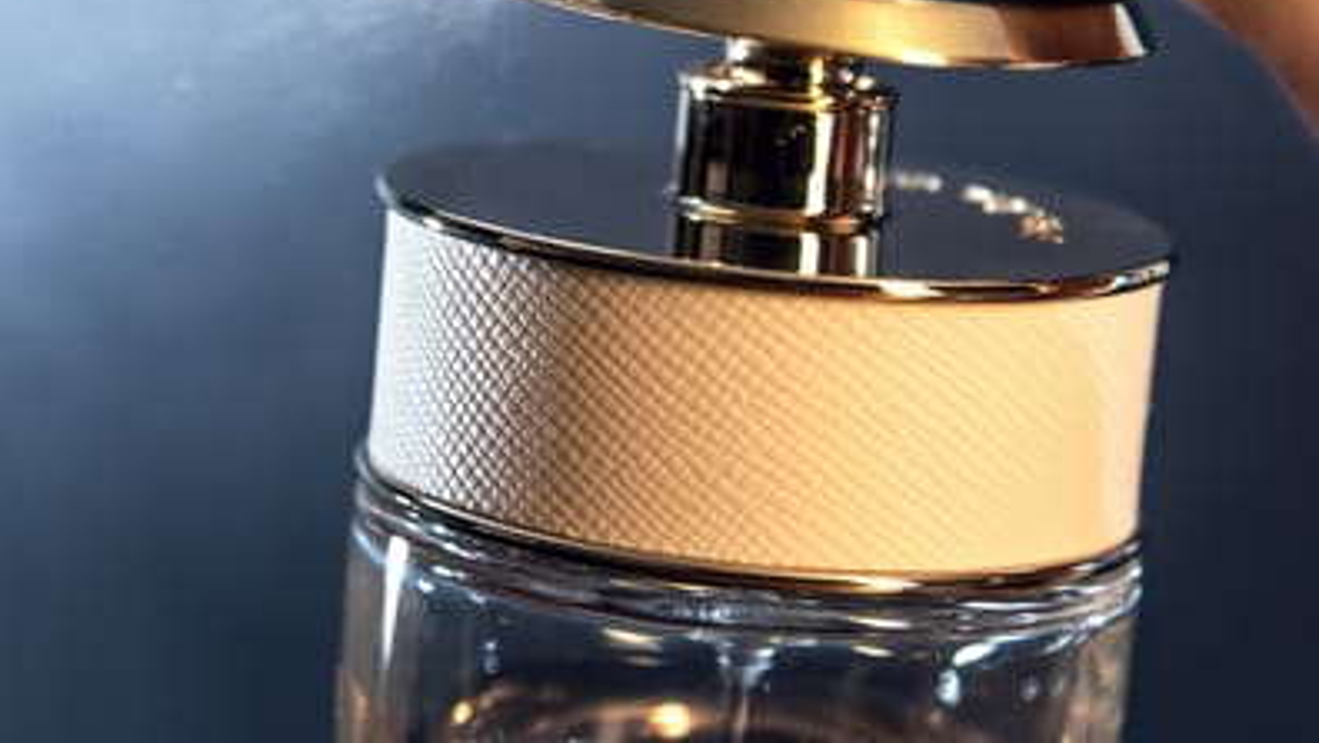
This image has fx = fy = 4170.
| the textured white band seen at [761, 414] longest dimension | 1.6 in. |
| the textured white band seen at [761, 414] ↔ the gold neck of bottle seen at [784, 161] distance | 0.7 in. |
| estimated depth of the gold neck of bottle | 9.2 in. |
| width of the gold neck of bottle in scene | 0.5 in. |
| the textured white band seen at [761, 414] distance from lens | 8.8 in. |
